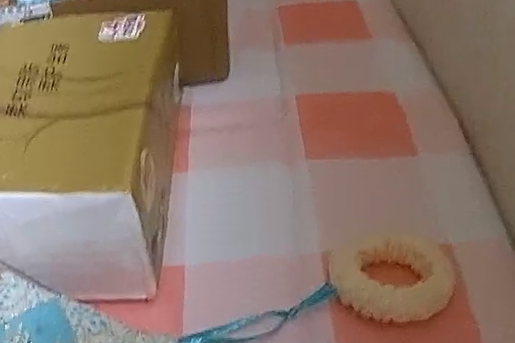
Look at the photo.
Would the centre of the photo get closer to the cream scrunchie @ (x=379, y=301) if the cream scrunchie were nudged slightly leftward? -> yes
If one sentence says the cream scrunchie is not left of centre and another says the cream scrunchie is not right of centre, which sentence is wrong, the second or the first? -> the second
